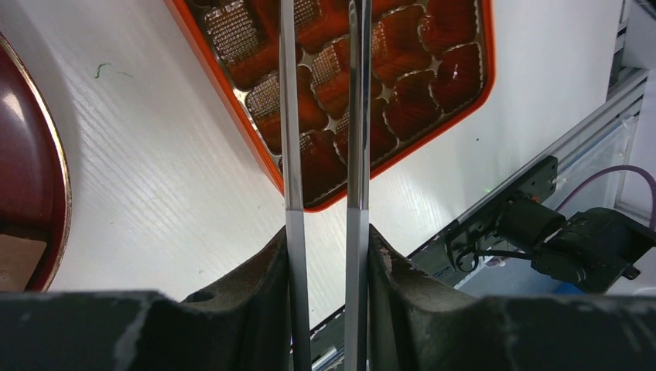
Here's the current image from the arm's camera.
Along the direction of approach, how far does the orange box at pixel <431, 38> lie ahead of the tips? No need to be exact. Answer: Approximately 149 mm.
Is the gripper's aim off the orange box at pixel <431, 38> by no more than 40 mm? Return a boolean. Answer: False
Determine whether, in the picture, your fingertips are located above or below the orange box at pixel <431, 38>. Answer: Below.
